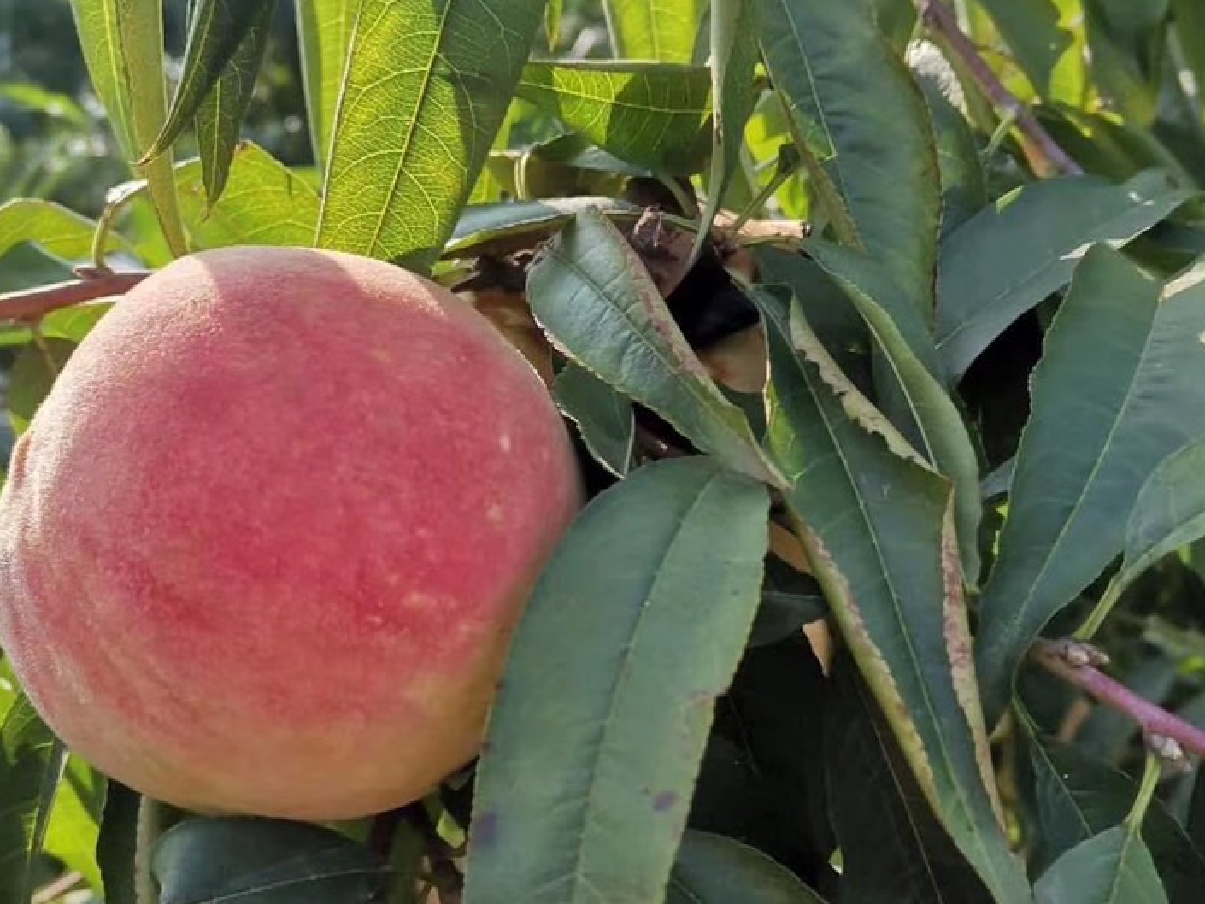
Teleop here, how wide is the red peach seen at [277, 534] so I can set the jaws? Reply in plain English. The red peach seen at [277, 534] measures 76 mm across.
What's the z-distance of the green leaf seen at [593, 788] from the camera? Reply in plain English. The green leaf seen at [593, 788] sits 331 mm from the camera.
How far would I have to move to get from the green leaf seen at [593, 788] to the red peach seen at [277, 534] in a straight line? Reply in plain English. The green leaf seen at [593, 788] and the red peach seen at [277, 534] sit about 60 mm from each other.
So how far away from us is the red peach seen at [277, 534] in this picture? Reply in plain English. From where the picture was taken, the red peach seen at [277, 534] is about 355 mm away.
